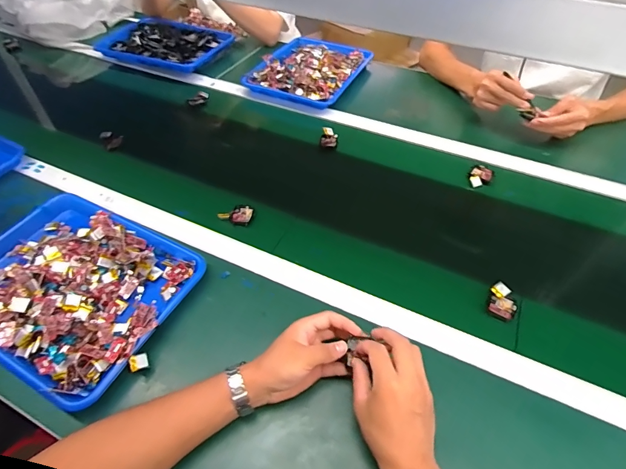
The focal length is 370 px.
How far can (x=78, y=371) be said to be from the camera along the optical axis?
422 millimetres

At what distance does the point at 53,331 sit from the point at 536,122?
35.40 inches

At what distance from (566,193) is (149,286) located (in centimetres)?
82.7

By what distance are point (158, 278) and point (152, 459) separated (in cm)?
25.0

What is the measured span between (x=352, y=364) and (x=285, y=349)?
84mm

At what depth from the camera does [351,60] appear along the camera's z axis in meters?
0.954

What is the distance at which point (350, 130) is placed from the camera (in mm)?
766

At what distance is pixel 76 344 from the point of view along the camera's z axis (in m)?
0.458

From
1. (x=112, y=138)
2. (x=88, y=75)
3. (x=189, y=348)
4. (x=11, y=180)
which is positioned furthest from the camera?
(x=88, y=75)

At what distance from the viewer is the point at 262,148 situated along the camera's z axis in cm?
123.6

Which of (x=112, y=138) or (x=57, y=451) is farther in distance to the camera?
(x=112, y=138)

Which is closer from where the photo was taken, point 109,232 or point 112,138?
point 109,232

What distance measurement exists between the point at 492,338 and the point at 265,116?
0.999m

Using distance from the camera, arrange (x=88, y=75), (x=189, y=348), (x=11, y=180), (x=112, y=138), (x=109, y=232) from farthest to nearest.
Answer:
(x=88, y=75), (x=112, y=138), (x=11, y=180), (x=109, y=232), (x=189, y=348)

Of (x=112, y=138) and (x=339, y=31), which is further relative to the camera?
(x=339, y=31)

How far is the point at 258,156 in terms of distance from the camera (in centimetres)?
119.8

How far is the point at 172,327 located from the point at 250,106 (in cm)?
89.7

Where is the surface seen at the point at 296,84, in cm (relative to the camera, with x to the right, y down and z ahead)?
(-4.1, -35.5, 86.5)

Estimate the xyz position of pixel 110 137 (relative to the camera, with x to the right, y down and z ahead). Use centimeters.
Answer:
(-42.6, -20.4, 76.3)

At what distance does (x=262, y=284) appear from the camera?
0.585 meters

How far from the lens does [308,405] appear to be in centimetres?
44.3

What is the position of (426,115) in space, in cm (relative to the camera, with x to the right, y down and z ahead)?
(27.9, -29.5, 90.9)

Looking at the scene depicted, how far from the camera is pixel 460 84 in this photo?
862mm
